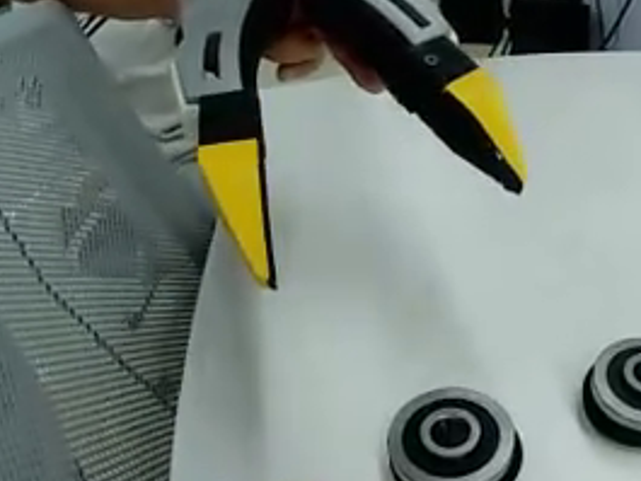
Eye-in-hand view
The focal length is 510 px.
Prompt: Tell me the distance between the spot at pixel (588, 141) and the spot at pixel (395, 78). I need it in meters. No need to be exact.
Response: Estimated: 0.22 m.

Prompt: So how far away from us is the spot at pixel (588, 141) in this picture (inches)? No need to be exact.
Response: 14 in from the camera.

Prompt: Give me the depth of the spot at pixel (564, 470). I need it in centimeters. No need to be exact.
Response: Looks like 14 cm.

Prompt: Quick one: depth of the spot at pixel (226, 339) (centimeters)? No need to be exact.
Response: It's about 24 cm away.

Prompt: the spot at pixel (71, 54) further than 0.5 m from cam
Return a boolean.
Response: false

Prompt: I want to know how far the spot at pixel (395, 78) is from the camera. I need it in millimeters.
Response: The camera is 202 mm from the spot at pixel (395, 78).

